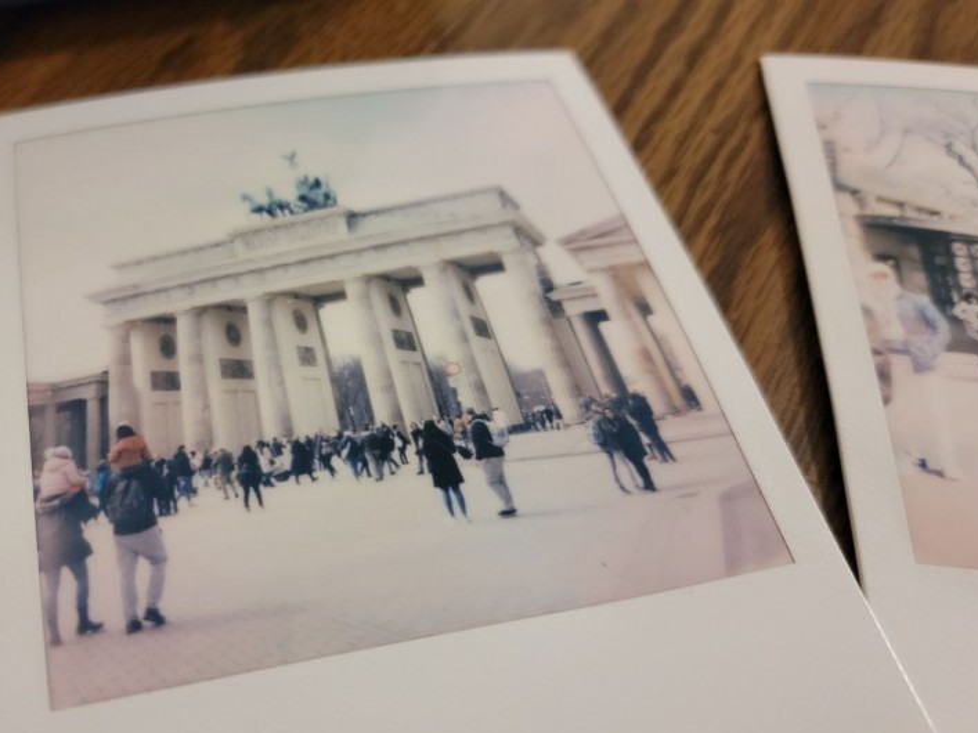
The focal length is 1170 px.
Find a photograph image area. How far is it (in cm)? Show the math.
Position in the image: (353, 386)
Endpoints: (26, 375), (713, 397)
Apparent span = √((713 - 26)² + (397 - 375)²) = 687 px
True span ≈ 7.9 cm
Distance = focal length × true span / apparent span = 1170 × 7.9 / 687 = 13.5 cm
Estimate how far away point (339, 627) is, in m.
0.122
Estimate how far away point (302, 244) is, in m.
0.145
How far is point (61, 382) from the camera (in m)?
0.135
